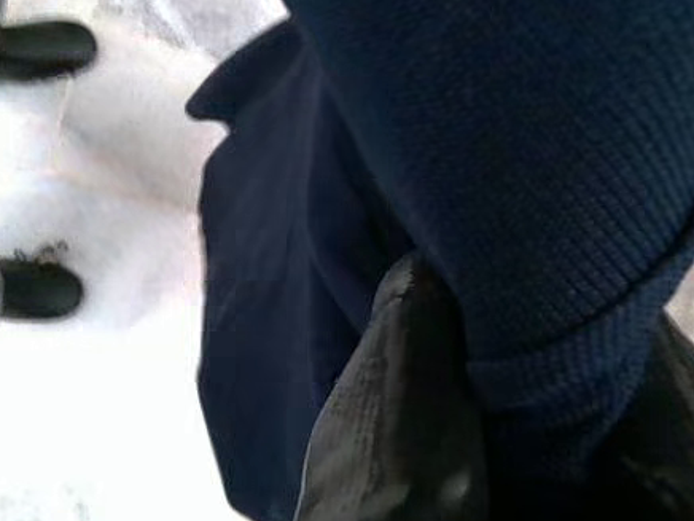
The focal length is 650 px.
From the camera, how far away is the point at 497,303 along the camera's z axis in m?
0.06

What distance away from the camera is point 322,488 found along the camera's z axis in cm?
5.8

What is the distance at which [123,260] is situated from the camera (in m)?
0.76

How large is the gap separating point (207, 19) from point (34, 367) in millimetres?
453

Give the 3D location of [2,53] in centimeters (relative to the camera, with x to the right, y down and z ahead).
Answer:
(-35.7, -21.5, 68.6)

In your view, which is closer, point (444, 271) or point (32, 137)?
point (444, 271)

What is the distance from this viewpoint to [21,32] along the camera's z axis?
2.297 ft

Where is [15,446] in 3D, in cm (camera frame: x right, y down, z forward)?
(-36.9, 20.7, 74.4)

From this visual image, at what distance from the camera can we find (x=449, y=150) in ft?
0.19

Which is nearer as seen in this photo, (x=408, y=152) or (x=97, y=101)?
(x=408, y=152)

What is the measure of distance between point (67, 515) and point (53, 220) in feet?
1.09

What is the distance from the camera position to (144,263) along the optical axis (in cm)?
76.1

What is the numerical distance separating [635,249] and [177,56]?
31.59 inches

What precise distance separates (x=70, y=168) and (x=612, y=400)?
2.540 ft

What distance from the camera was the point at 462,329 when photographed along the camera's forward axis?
0.07m

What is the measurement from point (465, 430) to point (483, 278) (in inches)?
0.54

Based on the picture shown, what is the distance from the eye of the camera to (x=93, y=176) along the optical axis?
0.75 m

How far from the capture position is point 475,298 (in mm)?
60

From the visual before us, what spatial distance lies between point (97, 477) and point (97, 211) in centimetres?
30.5

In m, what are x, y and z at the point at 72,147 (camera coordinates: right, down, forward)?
(-0.310, -0.128, 0.747)

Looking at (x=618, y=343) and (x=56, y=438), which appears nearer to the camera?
(x=618, y=343)
